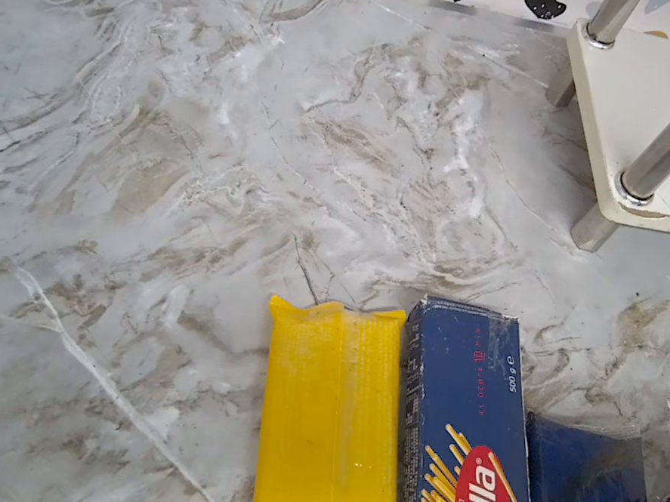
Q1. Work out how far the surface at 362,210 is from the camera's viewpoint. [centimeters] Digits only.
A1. 40

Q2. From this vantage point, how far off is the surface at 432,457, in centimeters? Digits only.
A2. 28

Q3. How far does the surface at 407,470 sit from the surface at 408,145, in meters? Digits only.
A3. 0.26

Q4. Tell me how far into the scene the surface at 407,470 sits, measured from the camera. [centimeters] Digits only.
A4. 28

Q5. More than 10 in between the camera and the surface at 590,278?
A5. yes

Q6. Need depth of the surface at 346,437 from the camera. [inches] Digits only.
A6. 11

